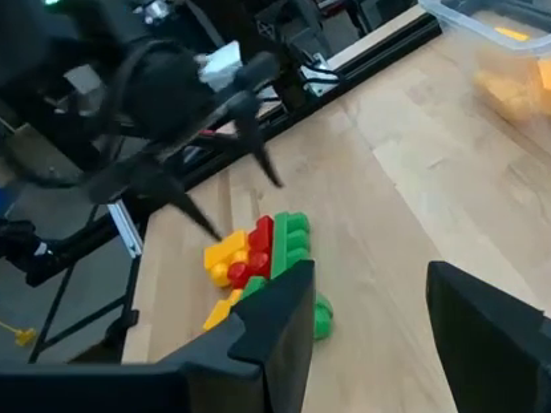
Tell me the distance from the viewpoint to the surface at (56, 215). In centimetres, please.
373.7
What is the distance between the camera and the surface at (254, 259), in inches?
20.5
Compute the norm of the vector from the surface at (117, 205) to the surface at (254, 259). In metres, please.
0.394
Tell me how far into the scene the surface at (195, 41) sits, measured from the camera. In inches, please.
107.7
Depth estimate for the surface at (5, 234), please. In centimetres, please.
85.7
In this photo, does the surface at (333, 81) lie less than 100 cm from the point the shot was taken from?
Yep.
